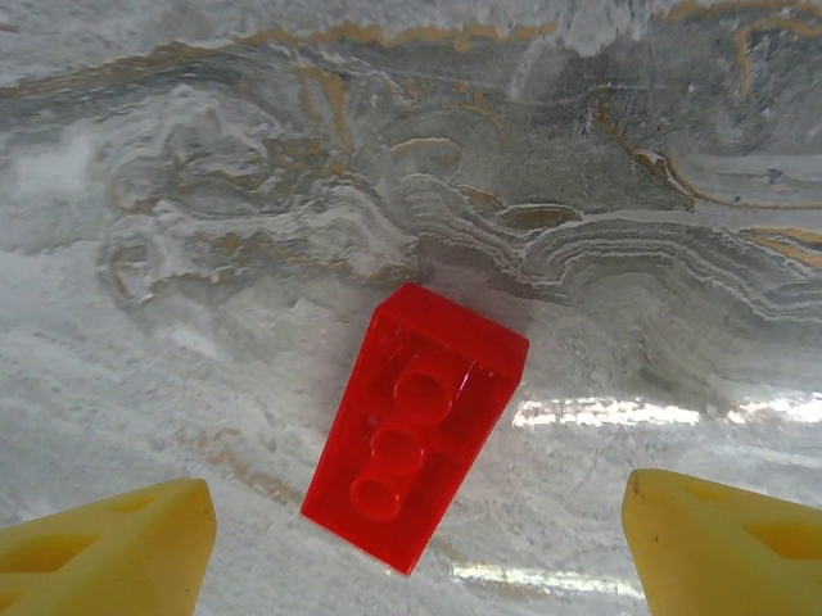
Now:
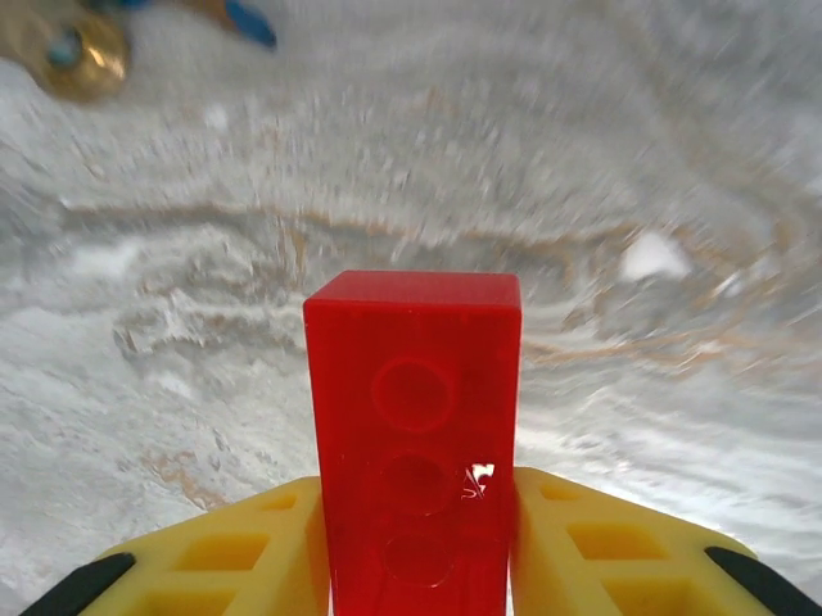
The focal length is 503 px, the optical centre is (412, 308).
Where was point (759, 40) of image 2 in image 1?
out of view
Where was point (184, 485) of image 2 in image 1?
[236, 469]
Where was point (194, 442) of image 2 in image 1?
[236, 416]
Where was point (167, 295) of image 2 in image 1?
[151, 212]
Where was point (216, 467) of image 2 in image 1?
[271, 447]
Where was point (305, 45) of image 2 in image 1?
out of view
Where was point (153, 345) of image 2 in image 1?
[151, 288]
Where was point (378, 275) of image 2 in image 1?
moved
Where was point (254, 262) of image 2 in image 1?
[267, 139]
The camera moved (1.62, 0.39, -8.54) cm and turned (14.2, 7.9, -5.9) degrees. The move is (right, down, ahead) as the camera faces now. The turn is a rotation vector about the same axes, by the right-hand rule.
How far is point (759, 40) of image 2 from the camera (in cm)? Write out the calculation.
Same point in image 1: out of view, so can't triangulate
Depth ≈ 16.5 cm
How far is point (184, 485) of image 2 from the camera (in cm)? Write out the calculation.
Same point in image 1: (236, 469)
Lens distortion: small
Without the rotation = (236, 469) rotated by (-14.2, -7.9, 5.9) degrees = (99, 611)
Shift in y = 611 − 485 = 126 px
Pixels from centre = 611 − 308 = 303 px
Depth = (focal length × move down − pixels from centre × move ahead) / shift = (503 × 0.39 − 303 × (-8.54)) / 126 = (196.17 − (-2587.62)) / 126 = 2783.79 / 126 = 22.1 cm
